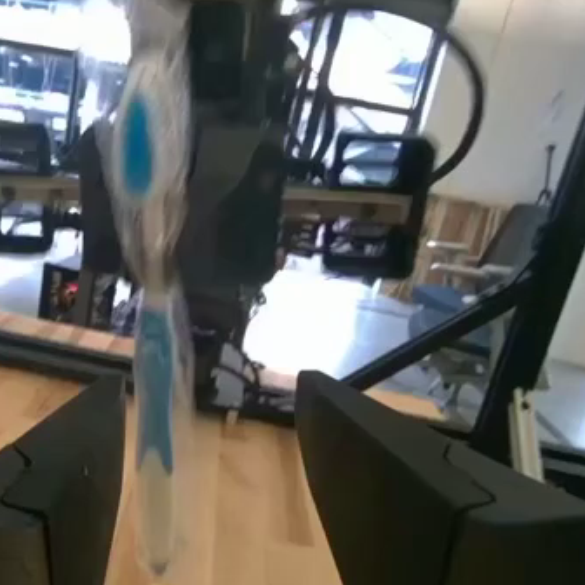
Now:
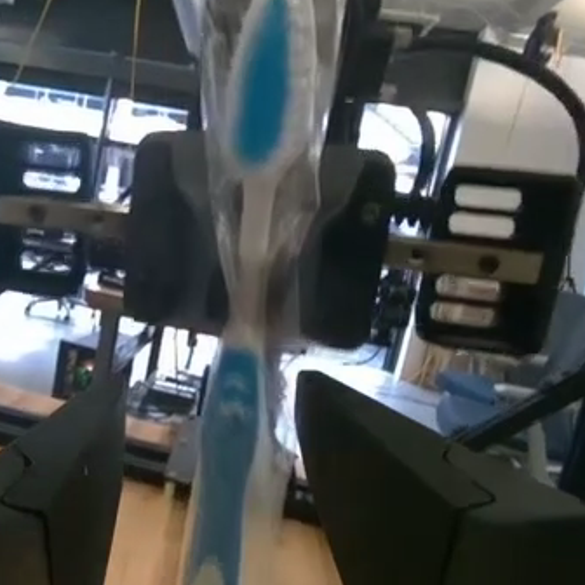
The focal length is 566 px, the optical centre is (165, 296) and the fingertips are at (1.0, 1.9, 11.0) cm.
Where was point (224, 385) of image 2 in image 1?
[145, 331]
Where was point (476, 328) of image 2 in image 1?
[368, 258]
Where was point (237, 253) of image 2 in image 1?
[140, 248]
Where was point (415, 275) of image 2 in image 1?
[316, 219]
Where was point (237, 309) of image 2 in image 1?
[145, 283]
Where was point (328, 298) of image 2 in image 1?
[229, 255]
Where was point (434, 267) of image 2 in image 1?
[325, 214]
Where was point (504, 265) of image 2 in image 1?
[379, 211]
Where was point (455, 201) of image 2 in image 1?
[344, 157]
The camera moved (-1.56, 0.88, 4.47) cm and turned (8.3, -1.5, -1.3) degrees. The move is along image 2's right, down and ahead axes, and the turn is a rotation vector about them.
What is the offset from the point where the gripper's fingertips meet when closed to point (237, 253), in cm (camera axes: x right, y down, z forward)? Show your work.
Match in image 1: (140, 248)
Lens distortion: small
Without the rotation = (140, 248) rotated by (-8.3, 1.5, 1.3) degrees = (155, 330)
Parallax in x = 155 - 237 = -82 px
Pixels from centre = 155 - 165 = -10 px
Depth = (focal length · move right - pixels from centre · move ahead) / parallax = (566 · (-1.56) - (-10) · 4.47) / (-82) = (-882.96 - (-44.7)) / (-82) = -838.26 / (-82) = 10.2 cm
Right of the camera = (x - centre x) · depth / focal length = (237 - 165) · 10.2 / 566 = 1.3 cm
Down from the camera = (y - centre y) · depth / focal length = (253 - 296) · 10.2 / 566 = -0.8 cm
Offset = (right, down, depth) - fingertips = (1.3, -0.8, 10.2) - (1.0, 1.9, 11.0) = (0.3, -2.7, -0.8) cm
Would closing now pinch that exact spot? no
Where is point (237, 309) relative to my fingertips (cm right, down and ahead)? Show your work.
Match in image 1: (145, 283)
Lens distortion: small
Without the rotation = (145, 283) rotated by (-8.3, 1.5, 1.3) degrees = (159, 365)
Parallax in x = 159 - 237 = -78 px
Pixels from centre = 159 - 165 = -6 px
Depth = (focal length · move right - pixels from centre · move ahead) / parallax = (566 · (-1.56) - (-6) · 4.47) / (-78) = (-882.96 - (-26.82)) / (-78) = -856.14 / (-78) = 11.0 cm
Right of the camera = (x - centre x) · depth / focal length = (237 - 165) · 11.0 / 566 = 1.4 cm
Down from the camera = (y - centre y) · depth / focal length = (309 - 296) · 11.0 / 566 = 0.3 cm
Offset = (right, down, depth) - fingertips = (1.4, 0.3, 11.0) - (1.0, 1.9, 11.0) = (0.4, -1.6, 0.0) cm
Would closing now pinch that exact spot? maybe
